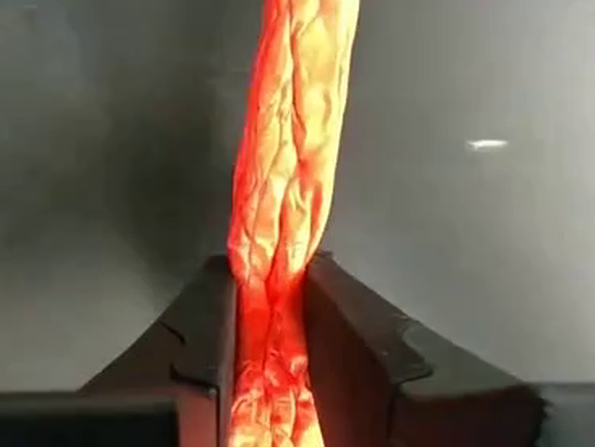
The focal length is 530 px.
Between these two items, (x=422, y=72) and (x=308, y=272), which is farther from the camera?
(x=422, y=72)

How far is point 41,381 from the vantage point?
157 mm

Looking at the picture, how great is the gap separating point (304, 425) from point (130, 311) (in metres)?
0.080

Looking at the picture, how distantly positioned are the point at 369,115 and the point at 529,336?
10.5 centimetres

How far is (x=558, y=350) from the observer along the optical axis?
0.713 ft

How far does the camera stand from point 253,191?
0.329 ft

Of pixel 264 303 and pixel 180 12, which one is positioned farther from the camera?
pixel 180 12

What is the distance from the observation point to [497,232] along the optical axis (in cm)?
20.2

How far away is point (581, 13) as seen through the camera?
0.200 meters

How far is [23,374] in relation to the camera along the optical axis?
0.509ft

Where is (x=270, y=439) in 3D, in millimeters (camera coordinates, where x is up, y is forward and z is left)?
(-42, 104, 6)

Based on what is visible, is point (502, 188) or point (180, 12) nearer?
point (180, 12)

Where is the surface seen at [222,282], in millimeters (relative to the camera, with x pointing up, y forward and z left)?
(-10, 90, 13)

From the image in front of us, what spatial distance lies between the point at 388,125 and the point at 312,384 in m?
0.111

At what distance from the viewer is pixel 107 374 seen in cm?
6.0

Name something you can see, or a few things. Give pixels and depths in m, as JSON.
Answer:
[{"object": "thin red chilli", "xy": [290, 183], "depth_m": 0.101}]

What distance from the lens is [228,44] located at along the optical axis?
6.31 inches

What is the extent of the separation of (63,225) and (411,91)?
0.123 metres
